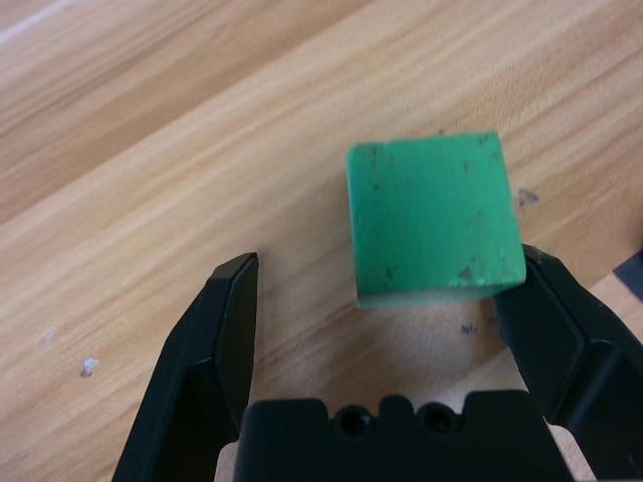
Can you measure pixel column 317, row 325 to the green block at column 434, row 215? Around 0.055 metres
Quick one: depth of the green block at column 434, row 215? Around 0.097 metres
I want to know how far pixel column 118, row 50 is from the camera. Around 0.168 metres
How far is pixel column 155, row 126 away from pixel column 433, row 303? Around 0.125 metres
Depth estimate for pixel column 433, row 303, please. Around 0.128 metres
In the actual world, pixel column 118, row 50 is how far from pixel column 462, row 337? Around 0.178 metres
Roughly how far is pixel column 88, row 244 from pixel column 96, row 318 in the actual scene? Around 0.028 metres
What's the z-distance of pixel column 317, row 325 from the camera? Around 0.130 metres
